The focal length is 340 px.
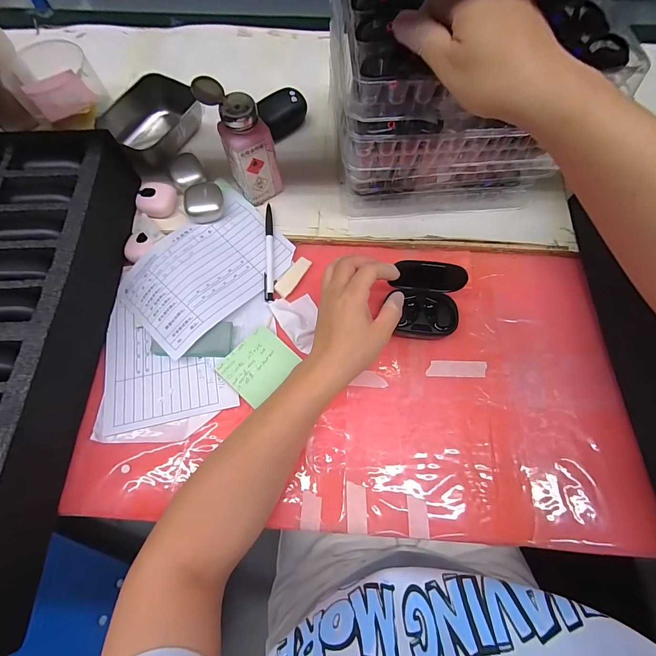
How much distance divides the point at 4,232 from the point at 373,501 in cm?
49.8

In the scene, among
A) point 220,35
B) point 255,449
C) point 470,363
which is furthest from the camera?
point 220,35

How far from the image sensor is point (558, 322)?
427 mm

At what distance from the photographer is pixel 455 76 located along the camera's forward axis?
0.799 feet

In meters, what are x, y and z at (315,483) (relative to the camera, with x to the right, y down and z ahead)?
(-0.012, 0.159, 0.351)

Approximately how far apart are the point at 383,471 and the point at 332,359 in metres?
0.136

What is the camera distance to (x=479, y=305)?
0.436m

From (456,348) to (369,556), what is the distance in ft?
0.990

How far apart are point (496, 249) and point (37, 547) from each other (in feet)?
1.966

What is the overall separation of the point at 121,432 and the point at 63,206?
10.43 inches

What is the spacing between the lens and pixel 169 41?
1.963 feet

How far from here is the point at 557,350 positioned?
1.358 feet

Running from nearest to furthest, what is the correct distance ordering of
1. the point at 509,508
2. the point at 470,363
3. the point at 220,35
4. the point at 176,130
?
the point at 509,508
the point at 470,363
the point at 176,130
the point at 220,35

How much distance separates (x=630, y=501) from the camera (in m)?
0.344

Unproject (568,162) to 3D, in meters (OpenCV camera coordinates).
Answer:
(0.167, -0.115, 0.237)

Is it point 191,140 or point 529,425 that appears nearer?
point 529,425

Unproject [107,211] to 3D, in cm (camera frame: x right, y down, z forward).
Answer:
(-27.0, -14.2, 41.8)

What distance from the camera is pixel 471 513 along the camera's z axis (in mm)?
342

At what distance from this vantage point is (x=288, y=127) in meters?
0.523

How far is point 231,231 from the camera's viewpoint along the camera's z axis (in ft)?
1.499

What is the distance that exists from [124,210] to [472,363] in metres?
0.487

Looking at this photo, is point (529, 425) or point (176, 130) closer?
point (529, 425)
